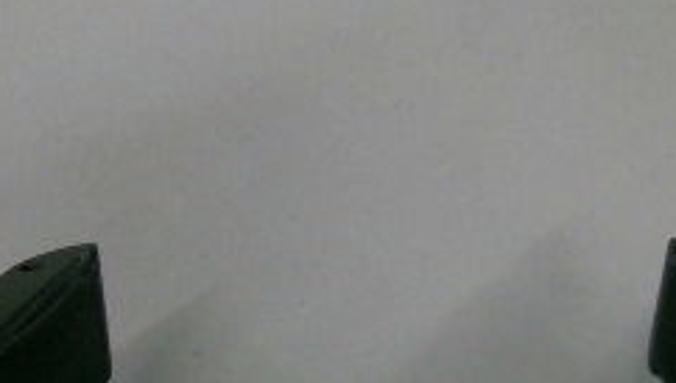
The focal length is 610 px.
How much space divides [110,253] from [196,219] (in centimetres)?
1.8

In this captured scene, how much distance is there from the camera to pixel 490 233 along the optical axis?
12.3 cm

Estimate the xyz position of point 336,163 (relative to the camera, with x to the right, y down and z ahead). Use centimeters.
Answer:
(0.0, -0.6, 13.2)

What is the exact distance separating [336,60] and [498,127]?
4.1cm

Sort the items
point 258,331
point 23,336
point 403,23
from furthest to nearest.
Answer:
point 403,23 → point 258,331 → point 23,336

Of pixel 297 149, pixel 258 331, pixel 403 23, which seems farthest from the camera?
pixel 403 23

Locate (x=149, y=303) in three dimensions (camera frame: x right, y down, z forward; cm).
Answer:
(-3.6, 2.1, 11.3)

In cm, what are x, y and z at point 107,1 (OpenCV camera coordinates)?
(-6.0, -4.9, 15.7)

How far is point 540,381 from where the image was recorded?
0.11m

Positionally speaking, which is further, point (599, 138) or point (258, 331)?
point (599, 138)

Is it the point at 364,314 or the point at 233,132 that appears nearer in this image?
the point at 364,314

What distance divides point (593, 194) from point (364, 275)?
52mm

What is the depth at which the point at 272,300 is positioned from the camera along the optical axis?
11.4 cm

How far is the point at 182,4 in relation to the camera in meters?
0.16

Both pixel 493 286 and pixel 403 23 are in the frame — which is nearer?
pixel 493 286

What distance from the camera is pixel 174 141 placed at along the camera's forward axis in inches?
5.27

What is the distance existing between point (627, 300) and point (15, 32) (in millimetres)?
153

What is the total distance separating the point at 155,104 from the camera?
13.9 centimetres

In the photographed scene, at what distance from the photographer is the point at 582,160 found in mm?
133

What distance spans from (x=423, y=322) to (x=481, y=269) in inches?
0.65

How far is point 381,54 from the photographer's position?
0.489ft

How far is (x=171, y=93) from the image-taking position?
0.463ft

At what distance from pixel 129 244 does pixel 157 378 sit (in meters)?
0.03
